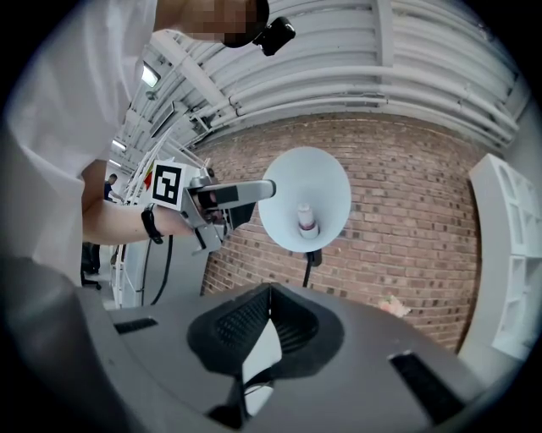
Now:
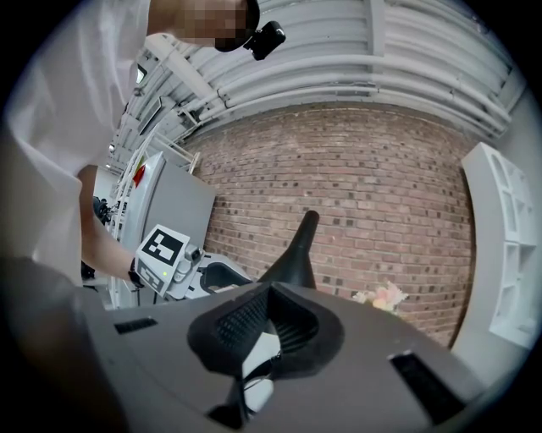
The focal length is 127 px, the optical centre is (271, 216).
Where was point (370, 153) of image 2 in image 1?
[378, 165]
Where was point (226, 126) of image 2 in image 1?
[237, 133]
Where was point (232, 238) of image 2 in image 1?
[238, 244]
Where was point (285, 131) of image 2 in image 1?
[295, 141]
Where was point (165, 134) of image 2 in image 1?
[177, 138]
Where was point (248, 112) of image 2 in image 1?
[258, 120]
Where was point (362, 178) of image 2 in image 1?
[369, 190]
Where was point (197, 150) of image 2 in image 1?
[208, 155]
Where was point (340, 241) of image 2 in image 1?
[346, 253]
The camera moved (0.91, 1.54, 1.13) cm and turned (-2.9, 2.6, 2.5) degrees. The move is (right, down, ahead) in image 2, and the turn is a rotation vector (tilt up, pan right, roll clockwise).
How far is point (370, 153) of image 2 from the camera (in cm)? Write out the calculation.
Match in image 1: (378, 165)
Lens distortion: too large to triangulate
Estimated depth ≈ 72.2 cm
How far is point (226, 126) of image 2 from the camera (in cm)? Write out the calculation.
Match in image 1: (237, 133)
Lens distortion: too large to triangulate
Estimated depth ≈ 142.6 cm
